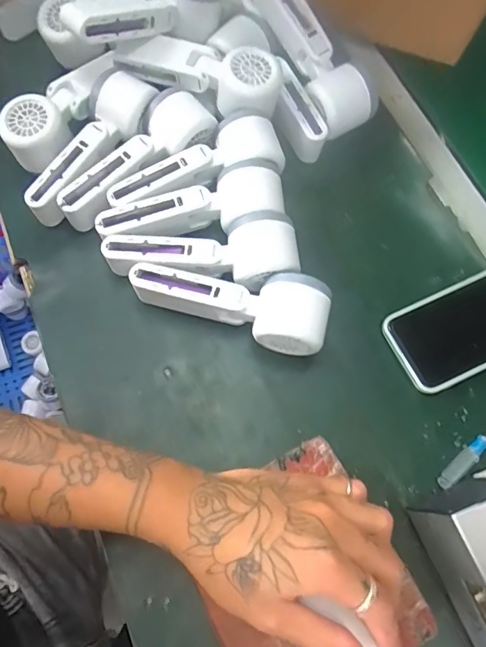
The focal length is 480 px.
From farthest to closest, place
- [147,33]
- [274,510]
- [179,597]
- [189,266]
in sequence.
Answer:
1. [147,33]
2. [189,266]
3. [179,597]
4. [274,510]

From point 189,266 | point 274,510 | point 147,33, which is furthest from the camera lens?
point 147,33

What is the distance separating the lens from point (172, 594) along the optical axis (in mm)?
351

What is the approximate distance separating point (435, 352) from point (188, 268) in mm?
222

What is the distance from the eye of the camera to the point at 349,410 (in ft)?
1.32

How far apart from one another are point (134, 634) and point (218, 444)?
0.485ft

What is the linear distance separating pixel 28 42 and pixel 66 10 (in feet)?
0.49

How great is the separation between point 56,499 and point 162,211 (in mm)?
242

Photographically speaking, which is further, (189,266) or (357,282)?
(357,282)

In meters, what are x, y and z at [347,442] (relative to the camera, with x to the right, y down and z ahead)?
(0.085, 0.097, 0.397)

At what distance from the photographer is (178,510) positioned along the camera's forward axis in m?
0.29

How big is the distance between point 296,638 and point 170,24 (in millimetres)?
514

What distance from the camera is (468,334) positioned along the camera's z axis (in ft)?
1.39

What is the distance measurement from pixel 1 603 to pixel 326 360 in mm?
383

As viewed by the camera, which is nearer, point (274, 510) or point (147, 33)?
point (274, 510)

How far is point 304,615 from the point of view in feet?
0.92

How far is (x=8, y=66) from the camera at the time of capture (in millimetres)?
572

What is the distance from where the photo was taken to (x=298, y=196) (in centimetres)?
46.9

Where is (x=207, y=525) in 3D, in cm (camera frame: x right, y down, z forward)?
(-2.1, 12.0, 28.3)

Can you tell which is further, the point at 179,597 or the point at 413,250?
the point at 413,250

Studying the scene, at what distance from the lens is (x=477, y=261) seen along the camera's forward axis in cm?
45.6

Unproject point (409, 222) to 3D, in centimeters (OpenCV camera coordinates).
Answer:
(15.8, -9.7, 46.7)

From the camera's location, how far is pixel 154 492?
29.8 cm
